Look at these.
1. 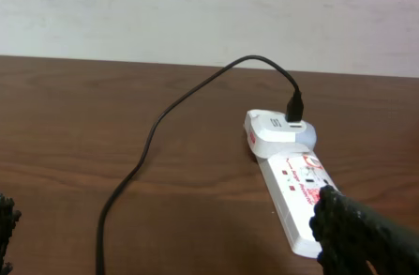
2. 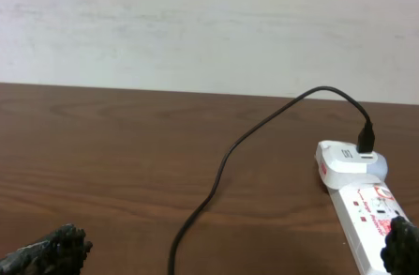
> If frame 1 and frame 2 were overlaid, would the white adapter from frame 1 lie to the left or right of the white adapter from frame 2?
left
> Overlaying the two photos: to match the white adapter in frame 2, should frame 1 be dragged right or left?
right
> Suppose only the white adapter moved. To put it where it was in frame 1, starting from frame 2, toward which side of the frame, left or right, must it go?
left
